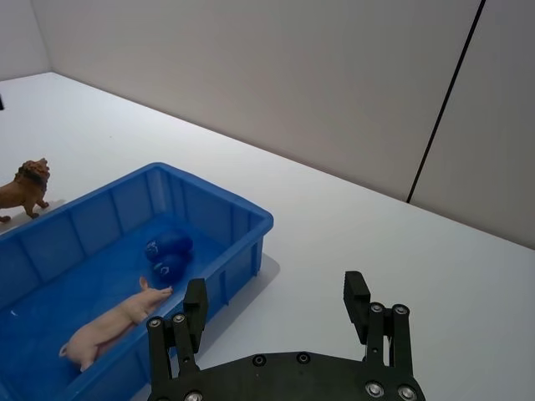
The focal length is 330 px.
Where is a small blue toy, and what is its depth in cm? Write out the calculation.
Location: (173, 241)
Edges: (144, 251), (190, 238)
Size in pixels = √((190 - 144)² + (251 - 238)²) = 48 px
Physical size ≈ 4.7 cm
Depth = focal length · physical size / size in pixels = 330 · 4.7 / 48 = 32.3 cm
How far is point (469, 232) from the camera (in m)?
0.430
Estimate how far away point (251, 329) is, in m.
0.302
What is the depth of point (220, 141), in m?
0.602
